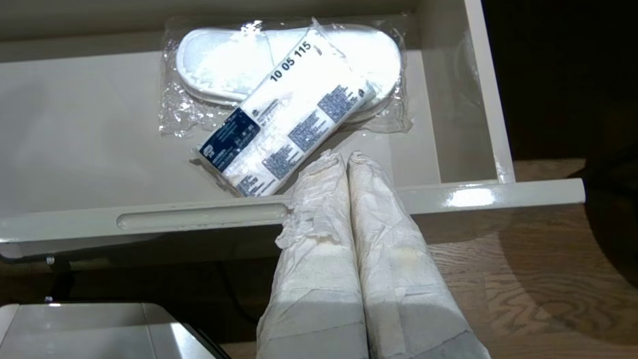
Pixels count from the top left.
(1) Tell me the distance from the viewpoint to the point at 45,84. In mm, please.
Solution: about 562 millimetres
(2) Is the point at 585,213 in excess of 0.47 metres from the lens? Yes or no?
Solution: yes
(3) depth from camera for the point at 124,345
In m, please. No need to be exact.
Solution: about 0.61 metres
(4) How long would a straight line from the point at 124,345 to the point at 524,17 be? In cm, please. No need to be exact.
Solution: about 107 centimetres
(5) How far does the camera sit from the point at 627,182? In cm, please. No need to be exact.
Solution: about 94 centimetres
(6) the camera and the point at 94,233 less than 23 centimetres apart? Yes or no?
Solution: no
